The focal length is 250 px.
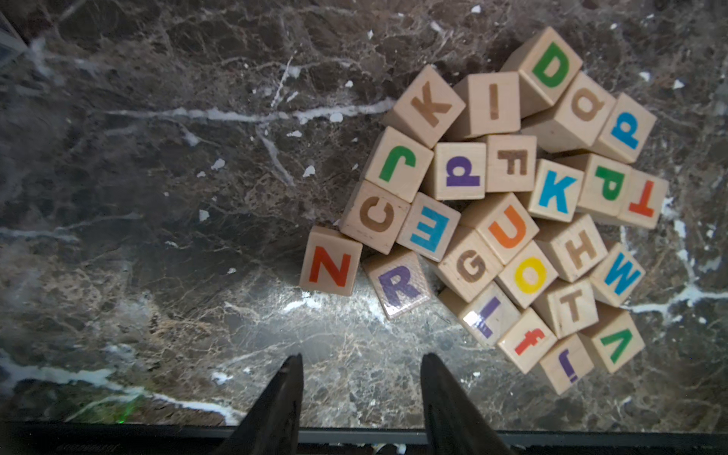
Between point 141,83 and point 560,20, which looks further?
point 560,20

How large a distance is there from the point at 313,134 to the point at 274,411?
0.442 feet

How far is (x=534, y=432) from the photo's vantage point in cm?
19.9

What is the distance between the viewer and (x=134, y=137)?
0.489 ft

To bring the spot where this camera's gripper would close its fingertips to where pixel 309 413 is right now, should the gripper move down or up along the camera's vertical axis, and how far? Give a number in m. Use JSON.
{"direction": "down", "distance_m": 0.074}

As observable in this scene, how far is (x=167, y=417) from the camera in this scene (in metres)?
0.166

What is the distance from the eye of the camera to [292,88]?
0.156m

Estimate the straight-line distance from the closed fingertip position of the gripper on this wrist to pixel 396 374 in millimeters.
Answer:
104

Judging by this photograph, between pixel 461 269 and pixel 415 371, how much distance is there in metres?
0.084

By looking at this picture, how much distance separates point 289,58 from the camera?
0.154m

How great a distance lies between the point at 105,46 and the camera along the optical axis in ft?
0.469

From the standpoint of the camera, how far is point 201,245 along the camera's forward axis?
0.520 feet

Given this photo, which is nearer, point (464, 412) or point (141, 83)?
point (464, 412)

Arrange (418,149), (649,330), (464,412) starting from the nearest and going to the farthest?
(464,412) < (418,149) < (649,330)

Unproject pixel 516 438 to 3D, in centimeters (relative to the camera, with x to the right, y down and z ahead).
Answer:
(12.2, 15.6, 19.5)

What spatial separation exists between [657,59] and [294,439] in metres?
0.308

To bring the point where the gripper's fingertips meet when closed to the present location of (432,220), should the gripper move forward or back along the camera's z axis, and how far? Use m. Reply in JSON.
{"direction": "forward", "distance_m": 0.047}

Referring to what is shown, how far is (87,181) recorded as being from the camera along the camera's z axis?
14.8 cm

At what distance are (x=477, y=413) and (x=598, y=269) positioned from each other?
152mm

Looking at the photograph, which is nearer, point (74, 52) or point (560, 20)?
point (74, 52)

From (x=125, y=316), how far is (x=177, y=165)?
9.3 cm

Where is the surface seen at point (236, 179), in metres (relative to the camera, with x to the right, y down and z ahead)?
(-0.075, -0.024, 0.157)

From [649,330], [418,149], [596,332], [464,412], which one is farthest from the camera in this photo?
[649,330]

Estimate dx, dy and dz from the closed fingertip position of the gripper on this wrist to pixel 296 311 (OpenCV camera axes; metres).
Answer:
(-0.040, 0.006, 0.074)

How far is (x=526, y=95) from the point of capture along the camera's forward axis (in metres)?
0.148

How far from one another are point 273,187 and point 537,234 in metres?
0.169

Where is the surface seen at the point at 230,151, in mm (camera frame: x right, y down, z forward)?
(-77, -40, 155)
